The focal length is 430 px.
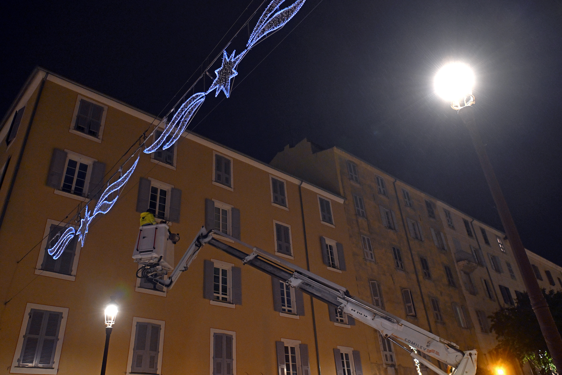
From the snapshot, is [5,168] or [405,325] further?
[5,168]

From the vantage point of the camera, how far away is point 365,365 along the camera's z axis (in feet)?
71.9

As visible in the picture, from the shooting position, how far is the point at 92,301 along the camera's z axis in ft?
47.6

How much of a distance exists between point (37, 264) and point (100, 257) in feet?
6.73

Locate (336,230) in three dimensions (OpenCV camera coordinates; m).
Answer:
(3.28, 2.54, 25.66)

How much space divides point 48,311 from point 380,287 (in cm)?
1821

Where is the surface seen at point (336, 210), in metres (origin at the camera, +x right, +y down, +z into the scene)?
(3.42, 1.42, 26.66)

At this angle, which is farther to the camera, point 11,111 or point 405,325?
point 11,111

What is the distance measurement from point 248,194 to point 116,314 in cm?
997

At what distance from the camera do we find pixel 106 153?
17375 millimetres

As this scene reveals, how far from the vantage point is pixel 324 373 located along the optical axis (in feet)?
64.7

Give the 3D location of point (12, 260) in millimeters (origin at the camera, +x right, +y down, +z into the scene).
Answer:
(-8395, 2291, 13508)

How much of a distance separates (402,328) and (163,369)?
8.79 m

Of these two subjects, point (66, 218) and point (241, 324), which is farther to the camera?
point (241, 324)

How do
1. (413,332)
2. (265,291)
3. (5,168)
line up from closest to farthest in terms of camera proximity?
1. (413,332)
2. (5,168)
3. (265,291)

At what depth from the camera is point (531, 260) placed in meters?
44.5

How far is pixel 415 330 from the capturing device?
10.5 metres

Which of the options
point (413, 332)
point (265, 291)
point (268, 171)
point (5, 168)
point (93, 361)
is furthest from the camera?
point (268, 171)

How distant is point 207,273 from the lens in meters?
18.0

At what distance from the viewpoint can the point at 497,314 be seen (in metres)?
30.0

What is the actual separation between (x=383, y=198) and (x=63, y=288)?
22.2 m

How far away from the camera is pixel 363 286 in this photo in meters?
24.8

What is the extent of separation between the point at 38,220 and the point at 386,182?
2381 centimetres
